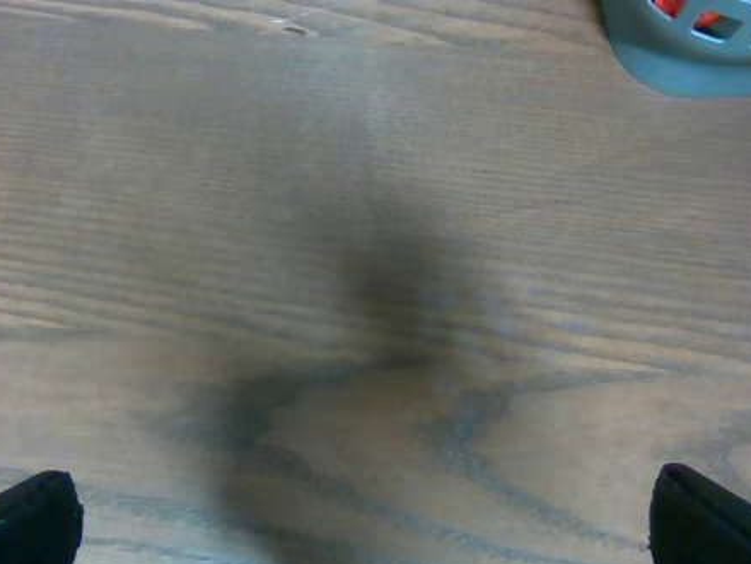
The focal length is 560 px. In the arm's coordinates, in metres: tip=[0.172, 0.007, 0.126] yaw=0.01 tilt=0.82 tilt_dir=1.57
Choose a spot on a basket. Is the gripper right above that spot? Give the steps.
Basket: at (705, 48)
Spot straight below the gripper: (333, 513)
Error right in the image: about 0.181 m
Error up in the image: about 0.215 m
Image right, in the arm's axes = (cos(yaw), sin(yaw)) = (cos(0.01), sin(0.01)) = (1.000, 0.010)
Image up, in the arm's axes = (-sin(yaw), cos(yaw)) = (-0.010, 1.000)
Move = error right * image right + error up * image up = 0.181 * (1.000, 0.010) + 0.215 * (-0.010, 1.000) = (0.179, 0.217) m
New position = tip + move = (0.172, 0.007) + (0.179, 0.217) = (0.351, 0.224) m
Length of the move = sqrt(0.179^2 + 0.217^2) = 0.281 m
Lined up (within 0.02 m)? 0.281 >= 0.02, so no
